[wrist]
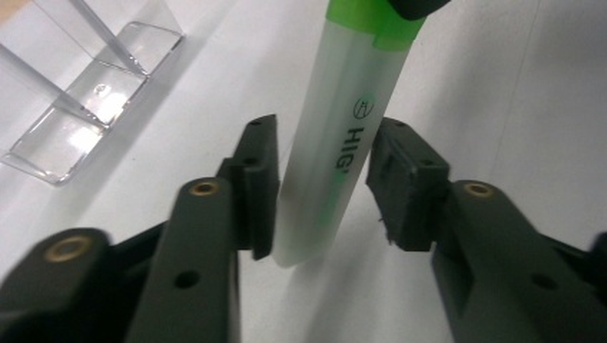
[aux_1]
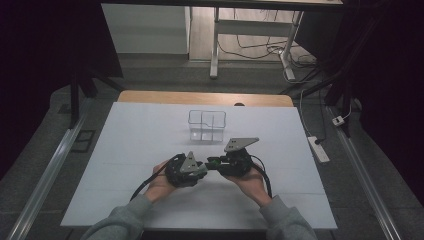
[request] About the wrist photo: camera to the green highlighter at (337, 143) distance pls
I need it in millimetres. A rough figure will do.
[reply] 89
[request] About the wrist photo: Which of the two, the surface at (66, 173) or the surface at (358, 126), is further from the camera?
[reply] surface at (66, 173)
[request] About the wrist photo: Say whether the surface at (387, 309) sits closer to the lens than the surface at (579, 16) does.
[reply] Yes
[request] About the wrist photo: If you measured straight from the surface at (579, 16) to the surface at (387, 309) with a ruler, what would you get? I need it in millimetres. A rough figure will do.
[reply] 181
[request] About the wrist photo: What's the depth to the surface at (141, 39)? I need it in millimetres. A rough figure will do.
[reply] 216
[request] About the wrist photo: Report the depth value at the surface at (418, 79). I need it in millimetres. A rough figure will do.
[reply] 164
